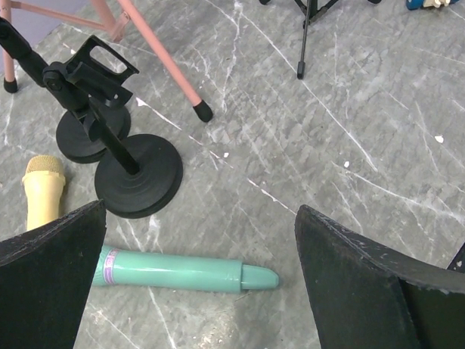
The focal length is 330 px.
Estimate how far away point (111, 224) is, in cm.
40.0
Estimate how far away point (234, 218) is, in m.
0.37
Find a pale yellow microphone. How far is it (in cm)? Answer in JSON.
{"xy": [43, 196], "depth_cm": 39.4}
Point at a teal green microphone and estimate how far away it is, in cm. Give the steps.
Location: (184, 270)
Endpoints: (185, 289), (187, 257)
Size in pixels = √((187 − 185)² + (289 − 257)²) = 32 px
True size ≈ 3.2 cm
Depth = focal length × true size / size in pixels = 330 × 3.2 / 32 = 33.0 cm
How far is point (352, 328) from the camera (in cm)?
8.8
